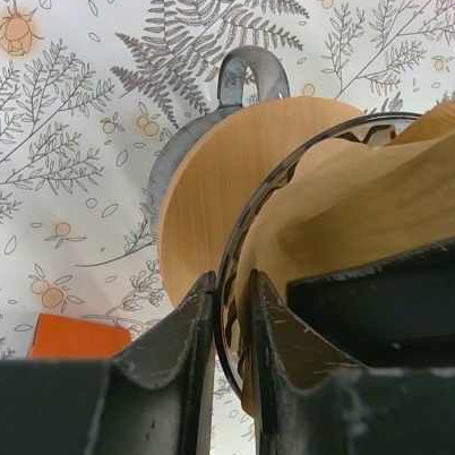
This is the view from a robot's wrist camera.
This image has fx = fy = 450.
To be in line with the wooden disc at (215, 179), the fingertips should slide 0.7 cm left.
The fingertips would draw level with the wooden disc after a forward move of 4.7 cm.
